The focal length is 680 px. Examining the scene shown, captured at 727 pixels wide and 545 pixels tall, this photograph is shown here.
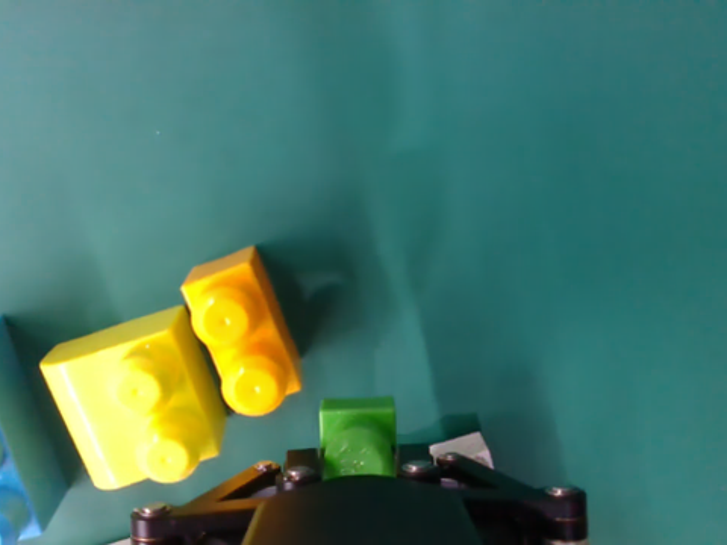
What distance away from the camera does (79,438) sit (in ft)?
1.00

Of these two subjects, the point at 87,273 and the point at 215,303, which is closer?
the point at 215,303

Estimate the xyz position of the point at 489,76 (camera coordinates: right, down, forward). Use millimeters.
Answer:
(59, -91, 320)

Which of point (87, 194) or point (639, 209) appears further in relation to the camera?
point (639, 209)

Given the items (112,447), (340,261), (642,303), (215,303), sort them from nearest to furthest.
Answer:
(215,303) < (112,447) < (340,261) < (642,303)

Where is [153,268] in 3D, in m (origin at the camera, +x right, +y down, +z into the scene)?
(-0.100, -0.002, 0.326)

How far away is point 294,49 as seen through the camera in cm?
30.8

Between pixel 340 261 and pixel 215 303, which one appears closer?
pixel 215 303

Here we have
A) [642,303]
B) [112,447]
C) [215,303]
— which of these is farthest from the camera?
[642,303]

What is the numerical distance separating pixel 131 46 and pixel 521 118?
180mm

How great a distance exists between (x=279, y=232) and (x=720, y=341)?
0.24 m

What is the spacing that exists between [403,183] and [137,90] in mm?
128

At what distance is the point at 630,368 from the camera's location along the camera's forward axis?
1.197 feet

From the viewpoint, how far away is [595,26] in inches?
12.56

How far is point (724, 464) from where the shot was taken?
0.39m

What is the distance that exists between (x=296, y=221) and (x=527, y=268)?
0.12 metres

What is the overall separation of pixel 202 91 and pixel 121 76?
0.04 m

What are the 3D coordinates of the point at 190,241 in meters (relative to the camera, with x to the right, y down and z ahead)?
(-0.082, -0.015, 0.324)

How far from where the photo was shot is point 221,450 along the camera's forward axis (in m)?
0.35

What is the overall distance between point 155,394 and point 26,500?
0.09 meters

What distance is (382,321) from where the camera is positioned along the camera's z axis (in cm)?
34.4

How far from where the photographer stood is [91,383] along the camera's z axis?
0.974 feet

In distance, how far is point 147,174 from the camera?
315mm
